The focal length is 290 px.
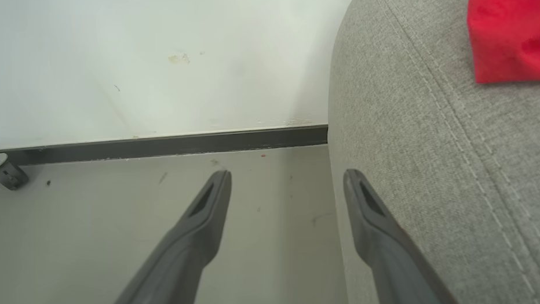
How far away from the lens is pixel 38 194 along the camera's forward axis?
620 mm

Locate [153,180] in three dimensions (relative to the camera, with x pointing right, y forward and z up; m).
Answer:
(-0.230, 0.589, -0.058)

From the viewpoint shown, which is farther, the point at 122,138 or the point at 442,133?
the point at 122,138

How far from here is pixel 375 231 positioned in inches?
2.94

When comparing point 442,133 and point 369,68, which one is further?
point 369,68

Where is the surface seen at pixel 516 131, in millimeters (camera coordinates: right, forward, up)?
(91, 95, 8)

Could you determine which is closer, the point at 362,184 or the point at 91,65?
the point at 362,184

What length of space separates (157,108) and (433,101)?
507 millimetres

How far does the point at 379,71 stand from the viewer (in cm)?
18.4

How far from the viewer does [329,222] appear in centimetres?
45.4

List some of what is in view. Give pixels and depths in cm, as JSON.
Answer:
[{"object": "pale wall", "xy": [101, 28], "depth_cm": 44.6}, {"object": "dark baseboard", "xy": [159, 143], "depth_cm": 60.9}]

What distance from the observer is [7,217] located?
589 mm

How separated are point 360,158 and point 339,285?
0.269 metres

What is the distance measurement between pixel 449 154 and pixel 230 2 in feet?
1.228

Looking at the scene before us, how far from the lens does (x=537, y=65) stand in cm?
9.5

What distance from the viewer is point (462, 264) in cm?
8.9

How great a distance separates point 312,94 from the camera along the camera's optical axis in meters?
0.493

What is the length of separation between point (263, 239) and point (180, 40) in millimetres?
330
